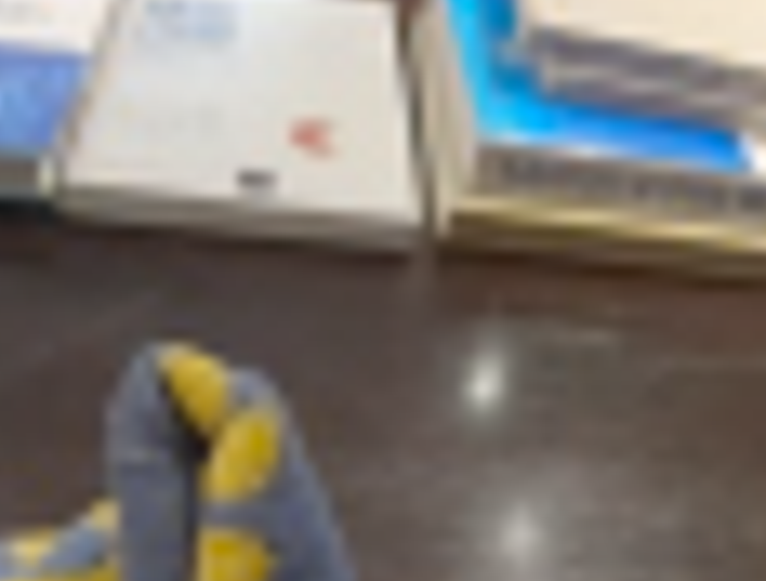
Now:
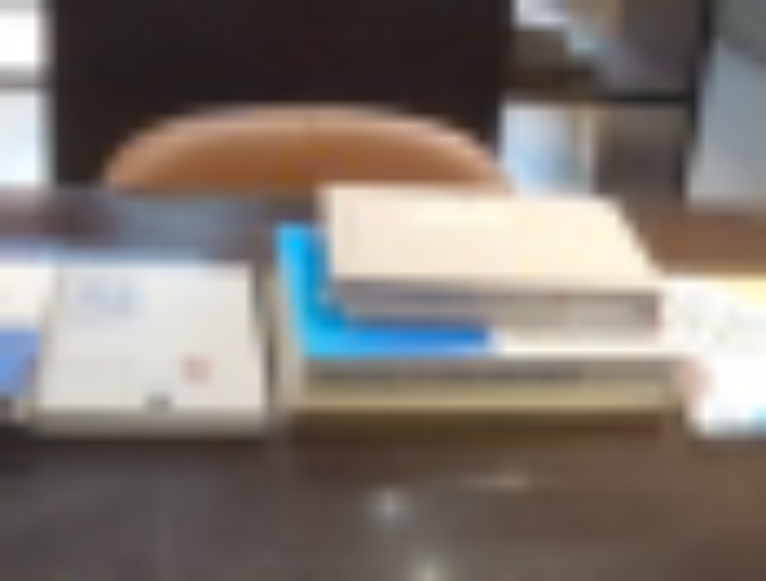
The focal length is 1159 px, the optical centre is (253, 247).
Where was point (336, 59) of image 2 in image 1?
out of view
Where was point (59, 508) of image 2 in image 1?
[86, 345]
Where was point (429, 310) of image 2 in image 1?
[659, 91]
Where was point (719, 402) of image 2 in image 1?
out of view
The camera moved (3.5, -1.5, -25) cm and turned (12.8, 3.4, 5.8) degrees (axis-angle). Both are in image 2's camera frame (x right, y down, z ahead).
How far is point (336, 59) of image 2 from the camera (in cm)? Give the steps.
Match in image 1: out of view, so can't triangulate
Depth by eye ≈ 183.7 cm
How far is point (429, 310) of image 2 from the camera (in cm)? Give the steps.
Match in image 1: (659, 91)
Lens distortion: too large to triangulate
Depth by eye ≈ 75.7 cm
